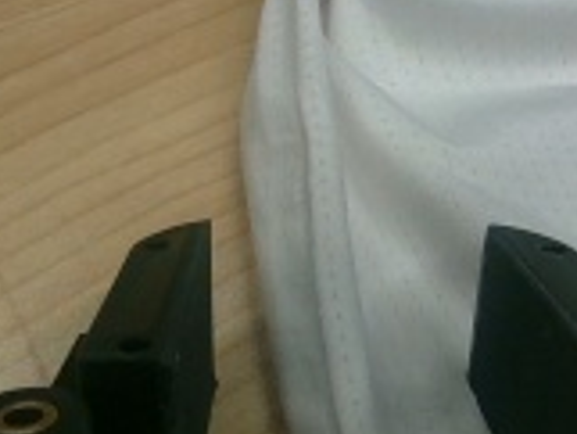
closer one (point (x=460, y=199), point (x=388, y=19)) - point (x=460, y=199)
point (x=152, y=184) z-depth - 12.7 centimetres
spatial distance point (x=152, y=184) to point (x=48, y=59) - 3.5 centimetres
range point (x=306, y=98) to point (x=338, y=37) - 1.8 centimetres
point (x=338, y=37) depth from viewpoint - 14.2 centimetres
